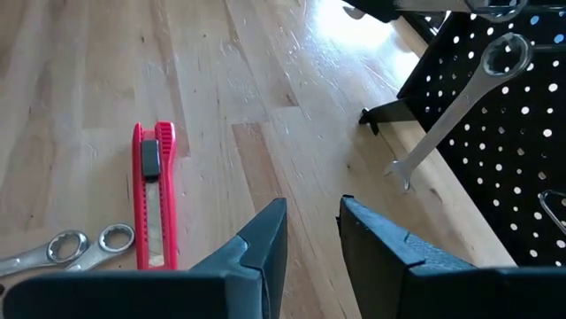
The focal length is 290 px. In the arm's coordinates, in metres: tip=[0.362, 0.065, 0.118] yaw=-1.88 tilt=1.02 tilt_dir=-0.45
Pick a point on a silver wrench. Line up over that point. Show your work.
Silver wrench: pixel (40, 257)
Where the gripper would land: (261, 289)
Gap right in the picture ≈ -0.148 m
Gap up in the picture ≈ 0.009 m
Picture right, in the arm's axes = (cos(yaw), sin(yaw)) = (cos(-1.88), sin(-1.88)) = (-0.304, -0.953)
Picture up, in the arm's axes = (-sin(yaw), cos(yaw)) = (0.953, -0.304)
Move = gap right × picture right + gap up × picture up = -0.148 × (-0.304, -0.953) + 0.009 × (0.953, -0.304) = (0.054, 0.138) m
Target = tip + move = (0.362, 0.065) + (0.054, 0.138) = (0.416, 0.203) m
Distance to move = √(0.054² + 0.138²) = 0.148 m
Lined up before moving (within 0.02 m)? 0.148 ≥ 0.02, so no
